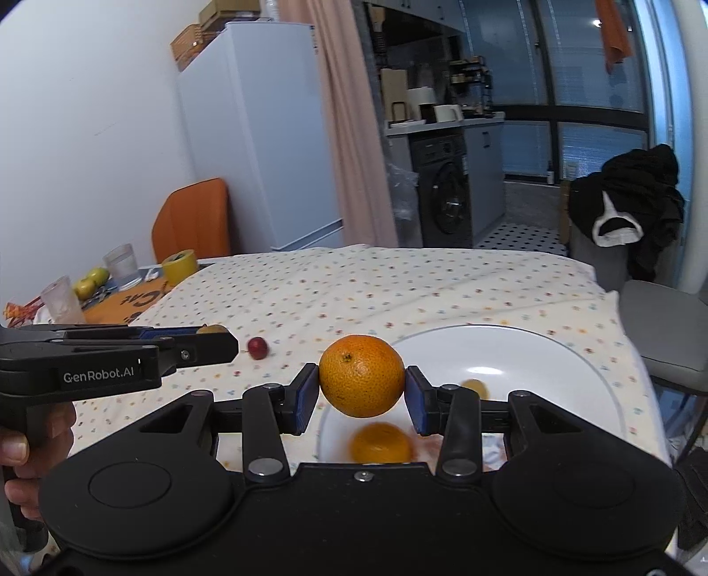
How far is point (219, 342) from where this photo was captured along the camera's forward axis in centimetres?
18.1

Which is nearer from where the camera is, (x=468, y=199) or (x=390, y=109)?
(x=390, y=109)

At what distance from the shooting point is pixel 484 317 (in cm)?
33.4

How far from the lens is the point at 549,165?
7.262 feet

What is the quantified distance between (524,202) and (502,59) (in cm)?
125.5

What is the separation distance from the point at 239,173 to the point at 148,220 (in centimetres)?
53.4

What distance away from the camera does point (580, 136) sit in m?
1.930

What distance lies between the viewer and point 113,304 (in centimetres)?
60.7

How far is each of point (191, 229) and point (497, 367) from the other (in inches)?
51.51

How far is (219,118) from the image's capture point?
1.017 m

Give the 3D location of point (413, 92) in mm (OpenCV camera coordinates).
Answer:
(315, -1269, 1805)

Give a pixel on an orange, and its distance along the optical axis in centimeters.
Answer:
(361, 375), 13.0 centimeters

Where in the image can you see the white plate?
[553,355]

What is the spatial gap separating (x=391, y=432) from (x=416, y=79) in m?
2.678

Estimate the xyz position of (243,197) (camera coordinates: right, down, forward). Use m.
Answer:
(-0.443, -0.351, 1.125)

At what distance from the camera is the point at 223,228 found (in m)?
1.105

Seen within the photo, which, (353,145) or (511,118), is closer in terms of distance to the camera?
(353,145)

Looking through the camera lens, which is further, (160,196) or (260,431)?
(160,196)

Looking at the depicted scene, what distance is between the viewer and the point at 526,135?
224.5 centimetres
